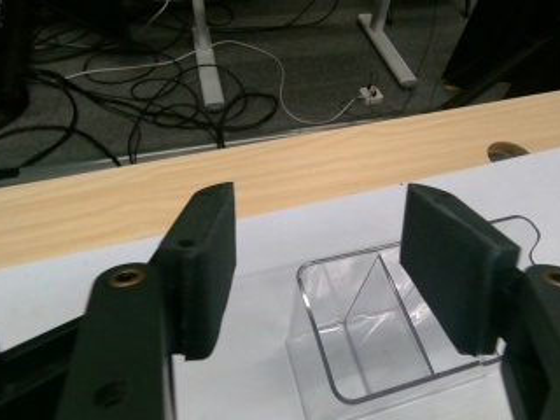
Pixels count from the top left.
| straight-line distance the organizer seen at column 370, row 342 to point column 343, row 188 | 0.15 metres |
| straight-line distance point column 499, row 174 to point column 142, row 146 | 1.12 metres |
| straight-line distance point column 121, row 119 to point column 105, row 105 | 0.09 metres |
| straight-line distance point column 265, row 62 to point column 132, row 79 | 0.51 metres |
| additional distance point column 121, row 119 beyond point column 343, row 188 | 0.95 metres |
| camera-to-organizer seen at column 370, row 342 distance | 0.26 metres |
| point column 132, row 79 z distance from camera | 1.43 metres |
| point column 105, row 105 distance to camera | 1.34 metres |
